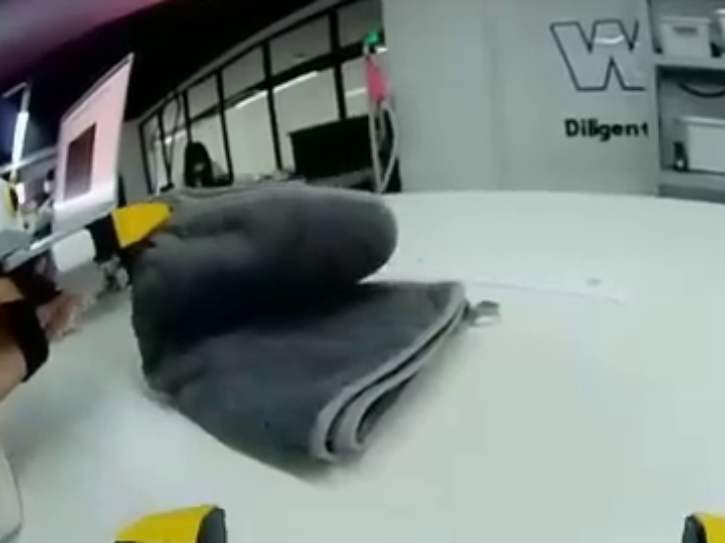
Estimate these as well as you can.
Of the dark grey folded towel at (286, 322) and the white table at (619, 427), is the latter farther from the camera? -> No
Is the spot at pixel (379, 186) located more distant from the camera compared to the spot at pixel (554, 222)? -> Yes
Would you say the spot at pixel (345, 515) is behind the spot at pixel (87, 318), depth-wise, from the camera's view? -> No
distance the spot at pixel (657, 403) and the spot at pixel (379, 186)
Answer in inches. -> Approximately 110.7 inches
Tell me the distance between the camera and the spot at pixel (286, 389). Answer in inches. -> Approximately 8.4 inches
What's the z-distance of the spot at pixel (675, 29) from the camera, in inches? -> Approximately 53.5 inches
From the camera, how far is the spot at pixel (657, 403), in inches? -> Approximately 7.0 inches
